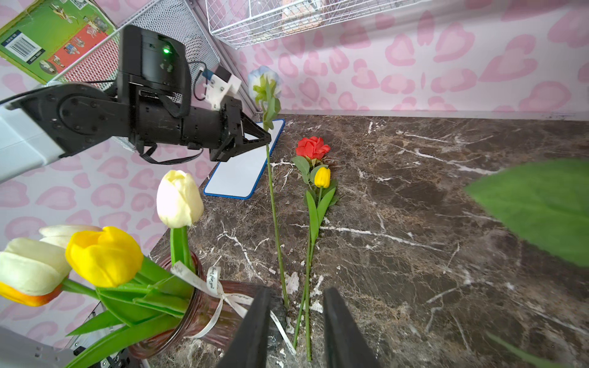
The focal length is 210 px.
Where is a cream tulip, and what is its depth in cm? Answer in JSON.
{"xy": [179, 202], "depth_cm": 16.6}
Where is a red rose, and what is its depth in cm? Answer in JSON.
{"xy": [311, 148], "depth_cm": 49.8}
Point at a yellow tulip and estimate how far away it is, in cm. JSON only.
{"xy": [103, 254], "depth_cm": 13.0}
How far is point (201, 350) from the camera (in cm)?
39.7
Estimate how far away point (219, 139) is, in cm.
32.0
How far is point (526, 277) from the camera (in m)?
0.266
